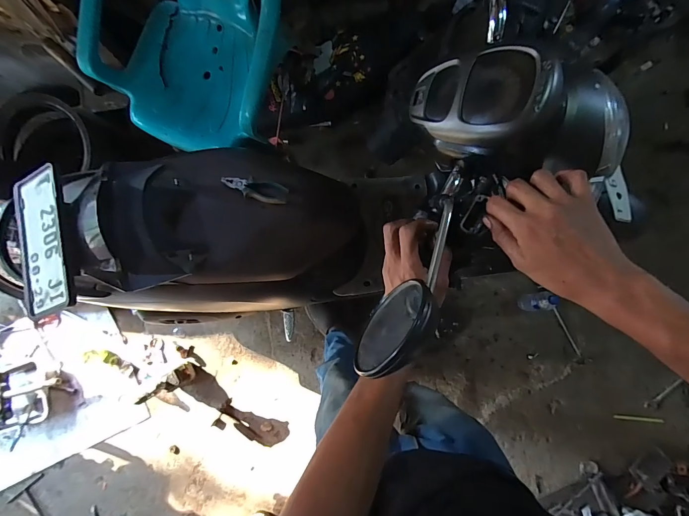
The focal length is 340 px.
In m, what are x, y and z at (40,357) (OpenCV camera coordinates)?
(-1.396, 0.458, 1.572)

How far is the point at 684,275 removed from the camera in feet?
4.771

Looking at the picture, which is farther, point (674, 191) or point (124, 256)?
point (674, 191)

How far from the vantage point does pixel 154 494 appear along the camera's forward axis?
4.828 ft

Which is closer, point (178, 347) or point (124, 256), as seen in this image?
point (124, 256)

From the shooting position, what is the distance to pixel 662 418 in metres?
1.278

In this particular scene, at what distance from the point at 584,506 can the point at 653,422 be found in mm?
405

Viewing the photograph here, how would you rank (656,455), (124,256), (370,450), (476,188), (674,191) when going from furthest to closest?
(674,191) > (656,455) > (124,256) > (476,188) > (370,450)

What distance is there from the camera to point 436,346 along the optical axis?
4.545 ft

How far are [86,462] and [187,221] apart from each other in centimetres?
145.1

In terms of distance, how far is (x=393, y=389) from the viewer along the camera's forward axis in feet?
1.261

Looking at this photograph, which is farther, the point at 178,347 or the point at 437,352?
the point at 178,347

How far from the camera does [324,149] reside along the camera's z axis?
62.06 inches

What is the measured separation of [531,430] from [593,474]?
0.248m

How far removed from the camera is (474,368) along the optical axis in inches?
54.02

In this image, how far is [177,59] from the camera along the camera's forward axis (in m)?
1.124

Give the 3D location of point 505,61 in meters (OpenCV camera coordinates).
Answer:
(0.209, -0.256, 0.444)

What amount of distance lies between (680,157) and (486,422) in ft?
4.382

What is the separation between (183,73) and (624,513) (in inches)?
84.95

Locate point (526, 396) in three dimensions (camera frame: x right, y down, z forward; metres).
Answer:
(0.707, 0.538, 1.329)

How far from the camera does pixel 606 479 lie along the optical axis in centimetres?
125.5

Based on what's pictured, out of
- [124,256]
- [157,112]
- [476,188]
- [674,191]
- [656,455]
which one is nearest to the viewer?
[476,188]

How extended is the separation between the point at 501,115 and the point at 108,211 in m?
0.690
